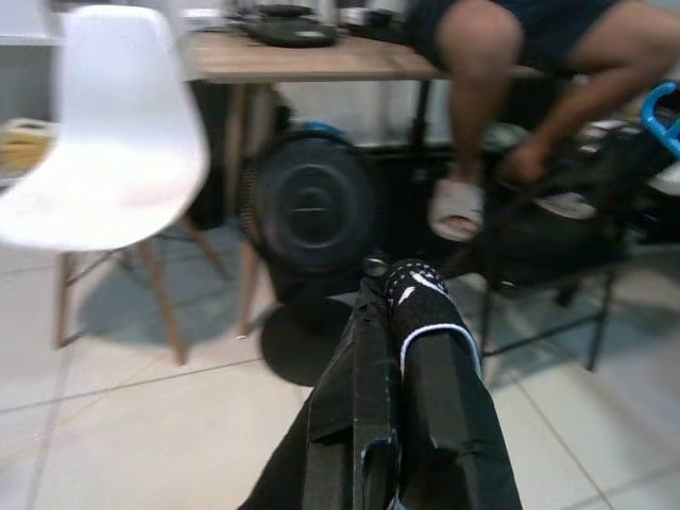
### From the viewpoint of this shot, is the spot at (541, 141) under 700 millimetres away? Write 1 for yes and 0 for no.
0

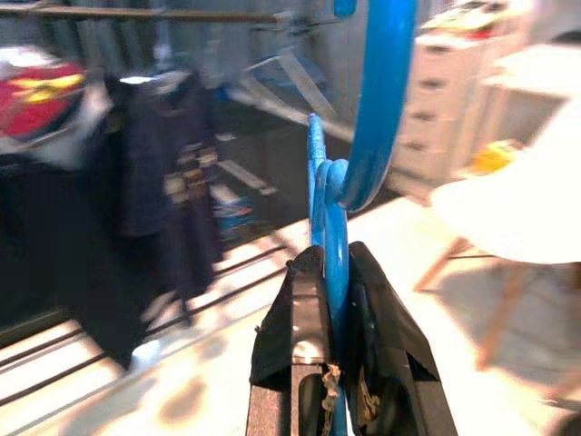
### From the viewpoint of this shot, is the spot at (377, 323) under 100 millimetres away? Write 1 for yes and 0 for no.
1

